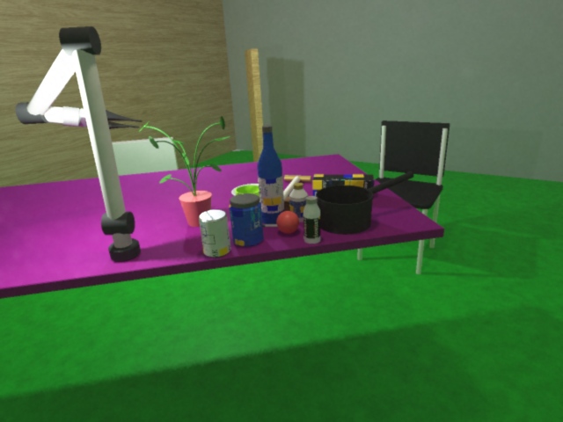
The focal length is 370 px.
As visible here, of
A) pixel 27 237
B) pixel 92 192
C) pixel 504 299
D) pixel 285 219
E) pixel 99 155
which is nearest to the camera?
pixel 99 155

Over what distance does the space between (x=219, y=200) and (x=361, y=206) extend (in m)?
0.578

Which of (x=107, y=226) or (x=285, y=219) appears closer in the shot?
(x=107, y=226)

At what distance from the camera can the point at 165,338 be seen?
6.159ft

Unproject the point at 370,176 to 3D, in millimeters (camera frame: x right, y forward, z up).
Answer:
(324, 1357, 126)

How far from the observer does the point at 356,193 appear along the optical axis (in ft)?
3.912

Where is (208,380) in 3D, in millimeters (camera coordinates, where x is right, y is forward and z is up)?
(-314, 1621, -734)

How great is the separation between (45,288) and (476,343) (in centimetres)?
175.2

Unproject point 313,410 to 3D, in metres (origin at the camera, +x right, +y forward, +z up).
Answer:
(0.125, 1.458, -0.777)

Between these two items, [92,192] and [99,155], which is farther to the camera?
[92,192]

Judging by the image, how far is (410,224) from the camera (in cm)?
112.5

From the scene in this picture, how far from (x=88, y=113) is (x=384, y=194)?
980mm

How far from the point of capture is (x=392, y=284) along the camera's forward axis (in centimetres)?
221.3

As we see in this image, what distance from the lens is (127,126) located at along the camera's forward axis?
121.8cm

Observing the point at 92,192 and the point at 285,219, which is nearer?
the point at 285,219

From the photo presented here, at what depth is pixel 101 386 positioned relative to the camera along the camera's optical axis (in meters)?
1.620

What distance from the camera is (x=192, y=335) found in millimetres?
1891

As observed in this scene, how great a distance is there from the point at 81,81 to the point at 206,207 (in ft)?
1.576

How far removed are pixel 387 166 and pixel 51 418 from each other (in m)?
2.267

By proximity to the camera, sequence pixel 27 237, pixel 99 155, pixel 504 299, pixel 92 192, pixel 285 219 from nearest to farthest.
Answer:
1. pixel 99 155
2. pixel 285 219
3. pixel 27 237
4. pixel 92 192
5. pixel 504 299

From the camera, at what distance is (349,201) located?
121.4 cm

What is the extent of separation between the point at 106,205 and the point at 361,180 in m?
0.820

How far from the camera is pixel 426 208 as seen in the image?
2127 mm
